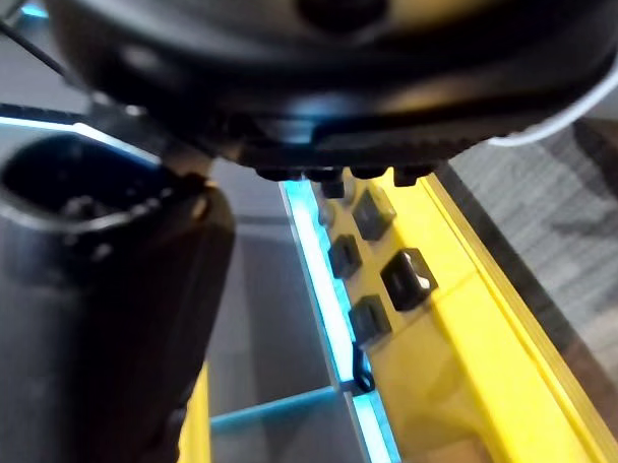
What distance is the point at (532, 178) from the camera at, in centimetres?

66.6

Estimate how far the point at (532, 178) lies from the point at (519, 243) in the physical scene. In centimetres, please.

14.6

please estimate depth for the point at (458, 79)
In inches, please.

2.0

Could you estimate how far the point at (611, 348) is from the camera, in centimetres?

53.4

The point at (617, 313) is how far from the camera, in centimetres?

53.0

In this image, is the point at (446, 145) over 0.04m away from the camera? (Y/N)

Y

